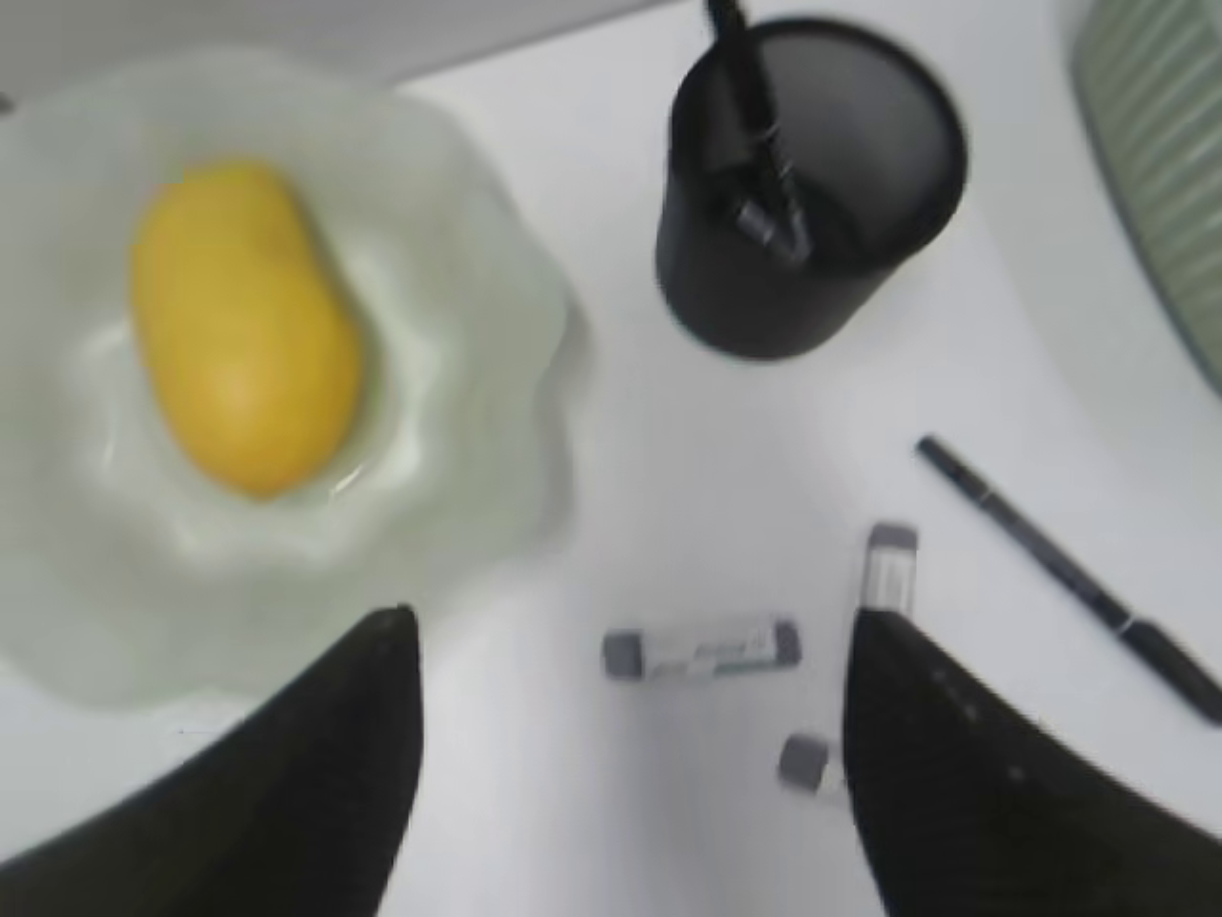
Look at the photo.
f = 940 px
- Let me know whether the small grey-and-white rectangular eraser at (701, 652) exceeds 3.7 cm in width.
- No
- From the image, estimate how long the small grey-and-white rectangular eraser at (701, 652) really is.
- 6.7 cm
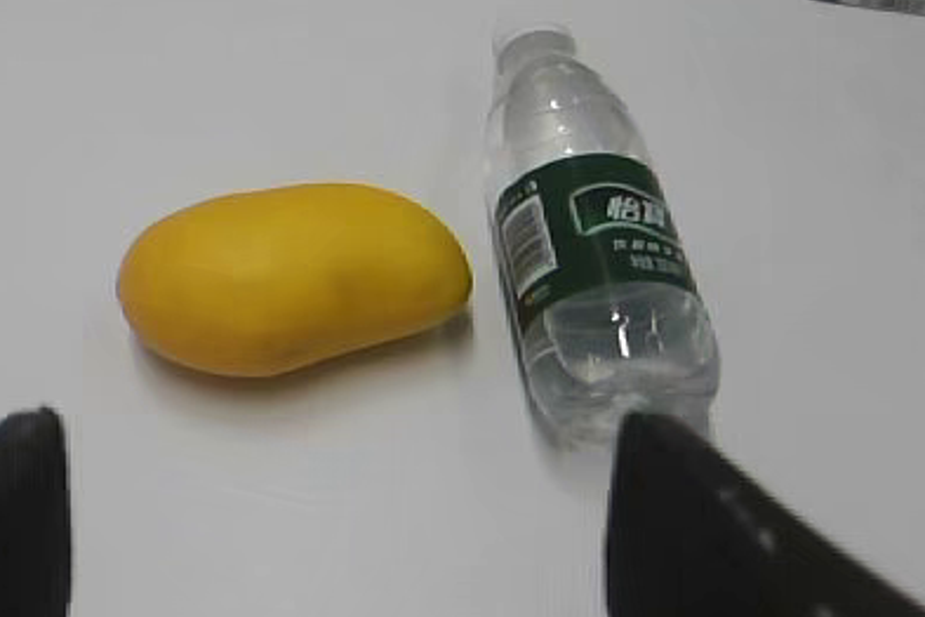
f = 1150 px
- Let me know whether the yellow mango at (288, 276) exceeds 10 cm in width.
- No
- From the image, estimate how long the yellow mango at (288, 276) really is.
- 11.4 cm
